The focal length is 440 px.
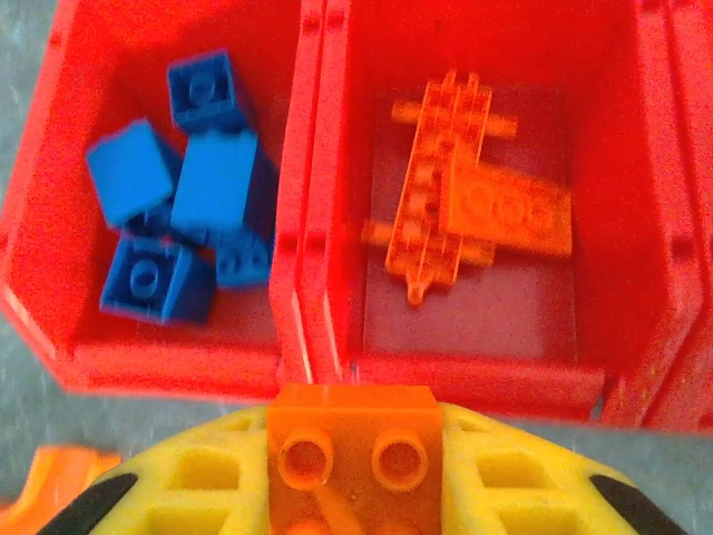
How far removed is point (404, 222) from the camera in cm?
20.0

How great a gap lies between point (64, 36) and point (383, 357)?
19.0 centimetres

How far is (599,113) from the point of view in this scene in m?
0.177

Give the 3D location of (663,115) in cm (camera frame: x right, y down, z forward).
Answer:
(9.8, -4.8, 13.9)

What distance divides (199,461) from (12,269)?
14.4 cm

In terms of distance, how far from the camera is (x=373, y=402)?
0.247 feet

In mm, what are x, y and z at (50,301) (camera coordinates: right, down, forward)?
(-127, 15, 177)

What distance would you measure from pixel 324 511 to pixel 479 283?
0.503 feet

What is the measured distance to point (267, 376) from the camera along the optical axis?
0.575 ft

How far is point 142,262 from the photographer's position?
0.192 metres

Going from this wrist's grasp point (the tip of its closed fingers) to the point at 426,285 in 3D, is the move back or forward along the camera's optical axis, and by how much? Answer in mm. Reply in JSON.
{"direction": "forward", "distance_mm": 99}

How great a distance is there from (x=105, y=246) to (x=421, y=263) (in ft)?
0.485

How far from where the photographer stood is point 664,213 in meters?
0.131

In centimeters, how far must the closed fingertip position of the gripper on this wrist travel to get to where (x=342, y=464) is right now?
2.1

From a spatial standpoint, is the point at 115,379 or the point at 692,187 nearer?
the point at 692,187

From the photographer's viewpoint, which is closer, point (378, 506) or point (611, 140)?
point (378, 506)

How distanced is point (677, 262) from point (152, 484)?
142mm

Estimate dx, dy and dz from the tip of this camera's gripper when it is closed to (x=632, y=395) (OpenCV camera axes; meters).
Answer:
(0.093, 0.010, 0.055)

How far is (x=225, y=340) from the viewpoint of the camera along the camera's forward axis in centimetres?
21.8

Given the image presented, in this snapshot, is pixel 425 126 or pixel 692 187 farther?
pixel 425 126

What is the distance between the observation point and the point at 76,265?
189mm

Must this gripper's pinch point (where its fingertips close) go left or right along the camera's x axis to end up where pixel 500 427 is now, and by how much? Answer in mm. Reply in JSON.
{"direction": "right", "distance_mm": 25}

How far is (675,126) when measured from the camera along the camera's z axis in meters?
0.138

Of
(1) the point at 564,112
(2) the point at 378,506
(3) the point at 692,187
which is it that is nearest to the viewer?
(2) the point at 378,506

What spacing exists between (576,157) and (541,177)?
0.062 ft

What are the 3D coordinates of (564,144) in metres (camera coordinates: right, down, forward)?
(0.102, -0.060, 0.217)

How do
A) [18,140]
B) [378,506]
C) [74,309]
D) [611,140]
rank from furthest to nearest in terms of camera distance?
[18,140]
[74,309]
[611,140]
[378,506]
